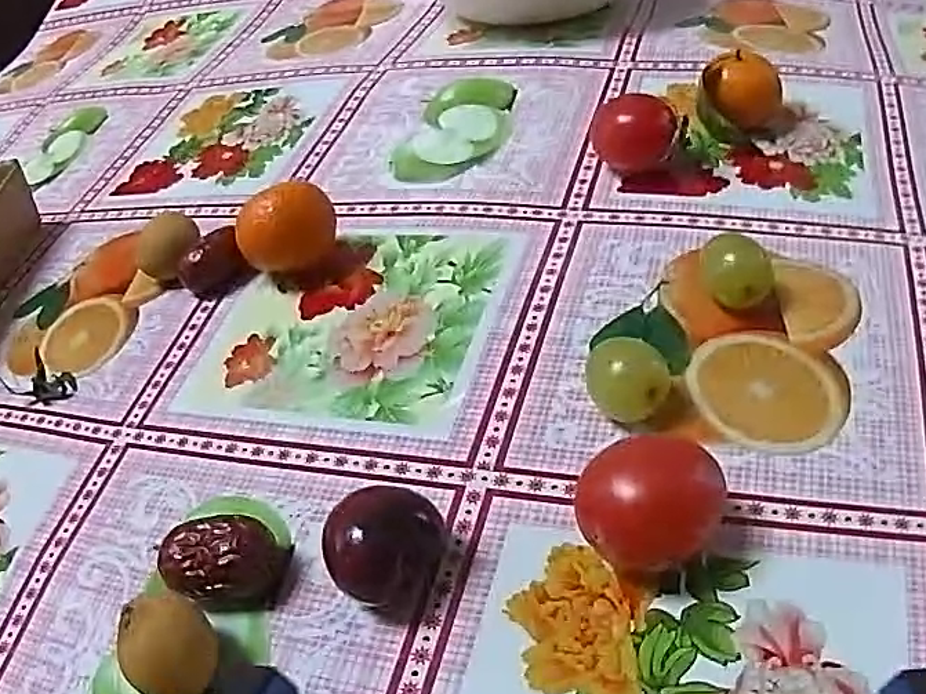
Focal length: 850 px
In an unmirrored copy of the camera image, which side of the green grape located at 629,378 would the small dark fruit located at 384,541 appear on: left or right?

left

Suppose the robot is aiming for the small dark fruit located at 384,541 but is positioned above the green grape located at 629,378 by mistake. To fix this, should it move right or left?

left

